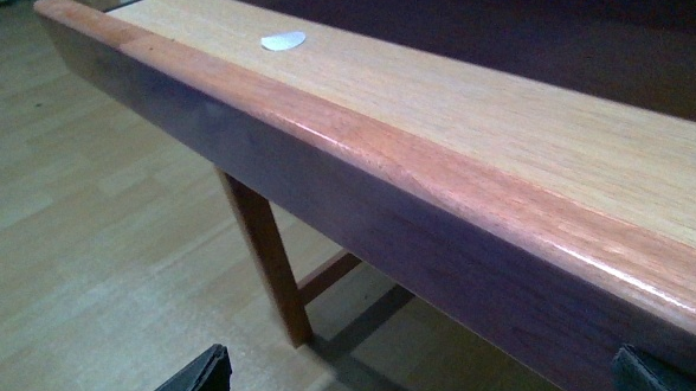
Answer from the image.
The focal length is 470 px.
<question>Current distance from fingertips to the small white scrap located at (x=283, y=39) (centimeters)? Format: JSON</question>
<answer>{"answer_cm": 22.7}</answer>
